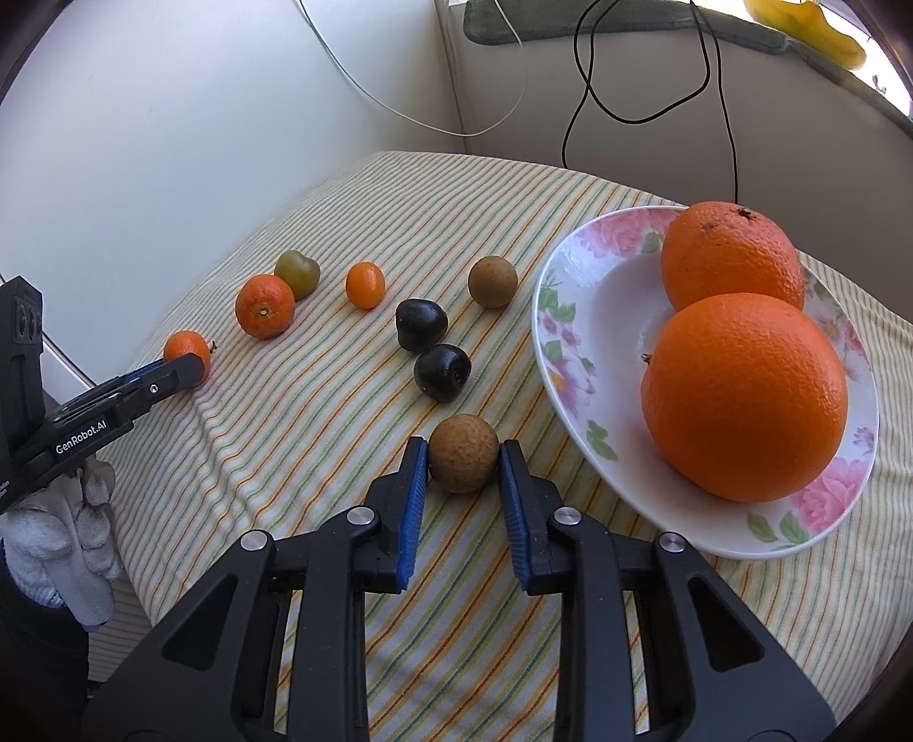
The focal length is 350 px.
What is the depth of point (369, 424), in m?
0.145
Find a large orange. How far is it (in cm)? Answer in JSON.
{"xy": [743, 387], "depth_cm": 6.5}
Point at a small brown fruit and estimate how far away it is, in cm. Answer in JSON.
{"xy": [464, 442], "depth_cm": 11.0}
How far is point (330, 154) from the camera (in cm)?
33.8
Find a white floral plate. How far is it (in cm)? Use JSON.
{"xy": [600, 307], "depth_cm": 14.2}
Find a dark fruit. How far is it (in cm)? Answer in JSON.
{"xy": [420, 318], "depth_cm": 15.7}
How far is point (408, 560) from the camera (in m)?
0.070
